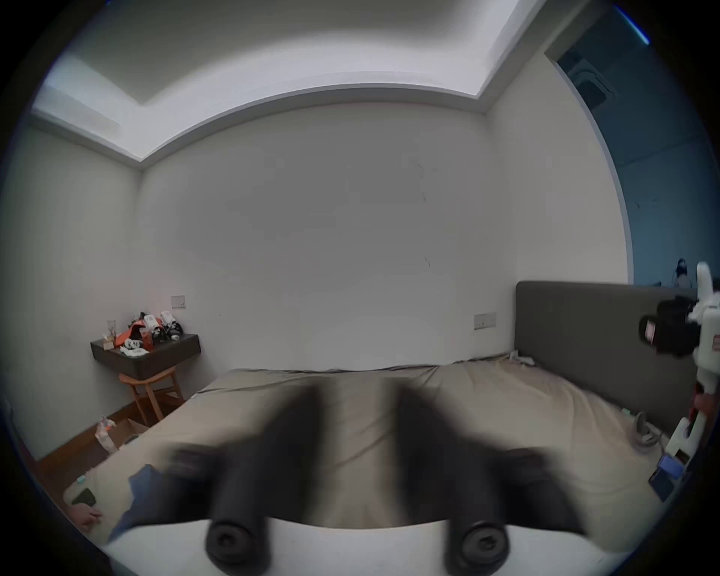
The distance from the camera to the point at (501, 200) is 117 centimeters.
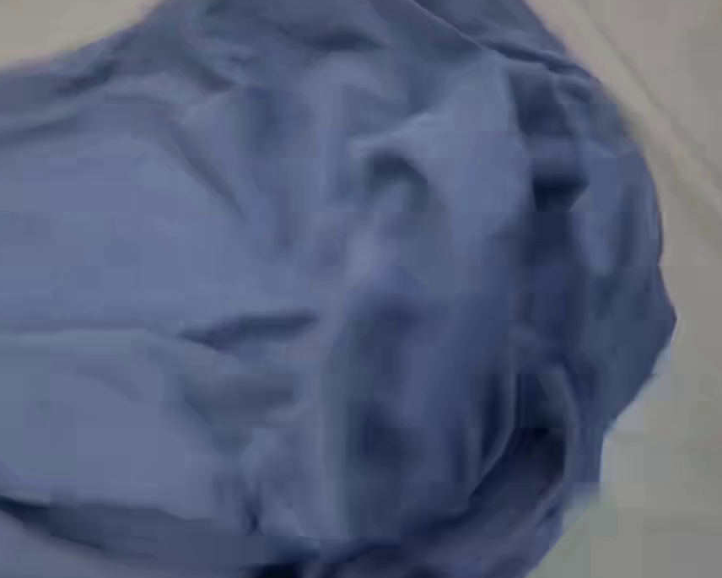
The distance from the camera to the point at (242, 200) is 17 centimeters.
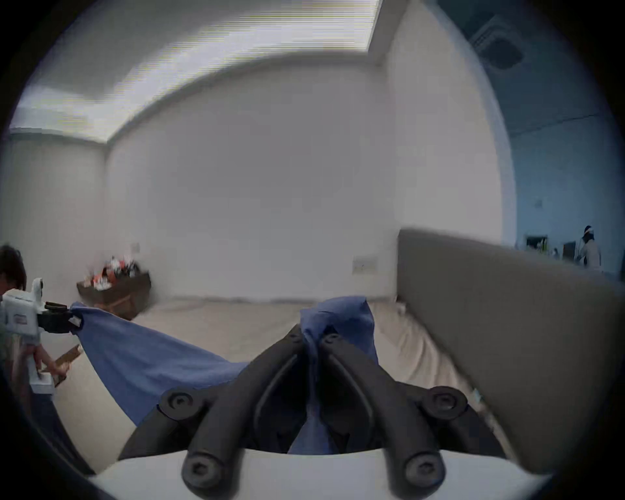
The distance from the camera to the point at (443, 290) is 66 centimeters.
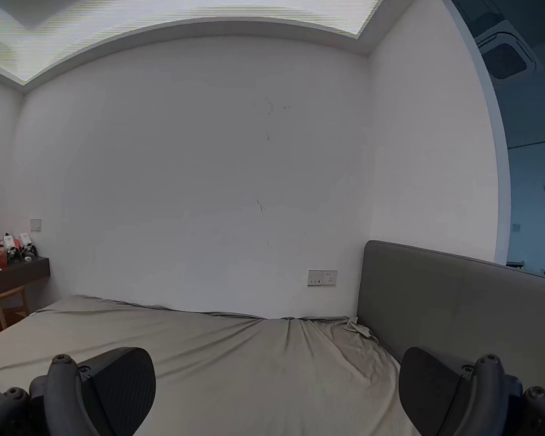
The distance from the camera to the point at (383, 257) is 100 centimeters.
